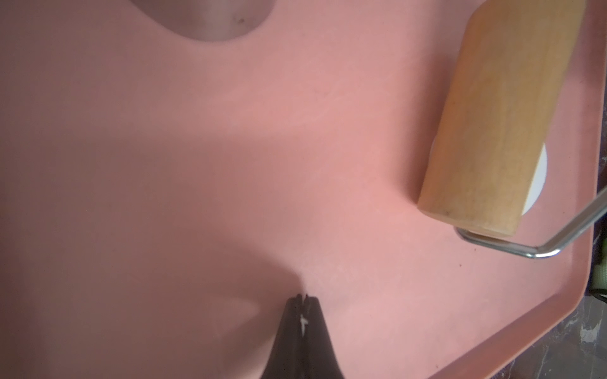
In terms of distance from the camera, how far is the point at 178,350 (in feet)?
0.264

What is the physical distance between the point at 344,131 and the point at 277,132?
31 mm

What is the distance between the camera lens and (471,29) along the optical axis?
0.098m

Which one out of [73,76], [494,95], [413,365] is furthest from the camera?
[413,365]

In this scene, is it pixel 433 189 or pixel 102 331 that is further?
pixel 433 189

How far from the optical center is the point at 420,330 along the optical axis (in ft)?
0.433

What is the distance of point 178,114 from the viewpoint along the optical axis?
0.074 meters

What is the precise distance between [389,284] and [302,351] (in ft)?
0.217

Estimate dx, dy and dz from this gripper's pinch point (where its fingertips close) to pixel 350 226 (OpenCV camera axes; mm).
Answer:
(24, -33, 9)

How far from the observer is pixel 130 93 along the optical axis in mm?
68

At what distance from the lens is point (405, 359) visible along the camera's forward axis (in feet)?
0.424

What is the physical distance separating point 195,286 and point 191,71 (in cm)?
7.4

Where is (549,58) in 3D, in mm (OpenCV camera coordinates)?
(98, -48, 84)

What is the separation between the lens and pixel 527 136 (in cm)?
8.7

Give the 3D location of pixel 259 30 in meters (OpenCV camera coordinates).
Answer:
(-0.016, -0.056, 0.081)

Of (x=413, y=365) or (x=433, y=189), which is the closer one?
(x=433, y=189)

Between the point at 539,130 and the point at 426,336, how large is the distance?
12.1cm

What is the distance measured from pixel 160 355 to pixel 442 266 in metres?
0.152

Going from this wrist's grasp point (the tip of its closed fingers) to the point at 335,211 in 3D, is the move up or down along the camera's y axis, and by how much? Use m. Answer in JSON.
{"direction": "up", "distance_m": 0.040}

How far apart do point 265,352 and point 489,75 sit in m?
0.149

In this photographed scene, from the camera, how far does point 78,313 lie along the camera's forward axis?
0.068 meters

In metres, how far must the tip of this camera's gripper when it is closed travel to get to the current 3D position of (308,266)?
0.017

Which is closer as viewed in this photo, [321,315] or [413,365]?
[321,315]

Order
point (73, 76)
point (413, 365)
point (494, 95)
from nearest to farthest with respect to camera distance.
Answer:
point (73, 76)
point (494, 95)
point (413, 365)

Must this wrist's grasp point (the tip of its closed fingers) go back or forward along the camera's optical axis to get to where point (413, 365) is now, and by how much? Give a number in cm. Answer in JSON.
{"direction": "forward", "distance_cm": 3.7}

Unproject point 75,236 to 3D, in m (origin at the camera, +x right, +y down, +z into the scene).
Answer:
(-0.071, 0.014, 0.066)

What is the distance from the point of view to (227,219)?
8.3 centimetres
